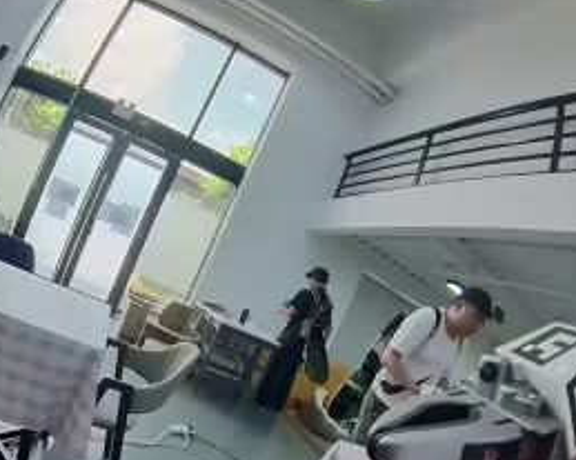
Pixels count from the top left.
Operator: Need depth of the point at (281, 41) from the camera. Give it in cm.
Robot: 495 cm
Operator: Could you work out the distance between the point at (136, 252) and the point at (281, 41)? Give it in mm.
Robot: 3722 mm
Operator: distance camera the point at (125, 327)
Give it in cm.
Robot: 343 cm
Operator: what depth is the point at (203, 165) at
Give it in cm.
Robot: 459 cm
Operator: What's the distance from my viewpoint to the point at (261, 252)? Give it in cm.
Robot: 470 cm
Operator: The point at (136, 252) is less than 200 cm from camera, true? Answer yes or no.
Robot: no
